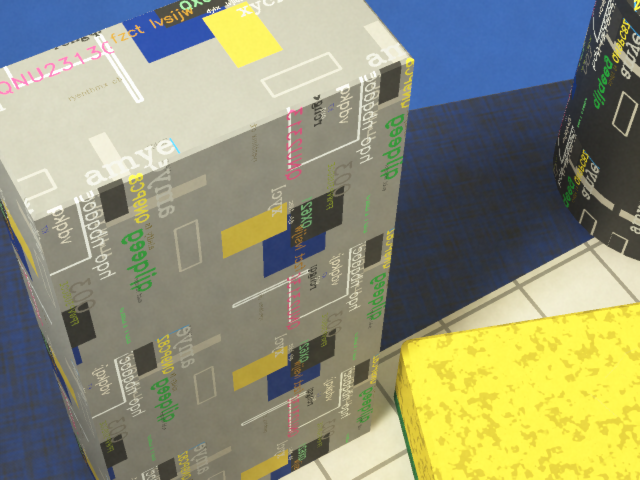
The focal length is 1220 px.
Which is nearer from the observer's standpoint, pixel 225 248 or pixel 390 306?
pixel 225 248

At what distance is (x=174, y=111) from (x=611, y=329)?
19.4 centimetres

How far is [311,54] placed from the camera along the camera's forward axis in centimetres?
26.0

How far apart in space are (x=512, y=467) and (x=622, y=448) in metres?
0.034

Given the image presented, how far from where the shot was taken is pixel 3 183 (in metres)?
0.258

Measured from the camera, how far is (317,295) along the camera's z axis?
31.7 centimetres

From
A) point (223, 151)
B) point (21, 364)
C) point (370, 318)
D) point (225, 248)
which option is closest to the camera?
point (223, 151)

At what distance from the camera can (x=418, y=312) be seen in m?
0.435

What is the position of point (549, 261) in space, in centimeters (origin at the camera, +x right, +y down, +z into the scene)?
(8.4, 0.8, 44.9)

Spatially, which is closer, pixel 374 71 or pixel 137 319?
pixel 374 71

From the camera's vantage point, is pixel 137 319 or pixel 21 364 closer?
pixel 137 319

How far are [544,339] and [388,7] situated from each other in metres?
1.244

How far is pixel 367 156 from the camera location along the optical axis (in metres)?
0.279

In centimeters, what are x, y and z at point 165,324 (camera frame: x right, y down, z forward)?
(-3.6, 2.0, 28.8)

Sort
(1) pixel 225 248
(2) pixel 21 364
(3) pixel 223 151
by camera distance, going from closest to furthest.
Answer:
(3) pixel 223 151 → (1) pixel 225 248 → (2) pixel 21 364

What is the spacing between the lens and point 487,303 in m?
0.438

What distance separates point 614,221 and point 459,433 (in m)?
0.111

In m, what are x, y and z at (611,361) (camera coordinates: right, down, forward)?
(0.091, 0.038, 0.384)

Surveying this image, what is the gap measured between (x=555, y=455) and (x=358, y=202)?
12.0 centimetres

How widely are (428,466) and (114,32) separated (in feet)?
0.570

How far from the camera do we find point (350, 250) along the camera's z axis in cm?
30.8

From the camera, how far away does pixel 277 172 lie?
0.871 feet

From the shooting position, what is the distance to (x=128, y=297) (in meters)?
0.271
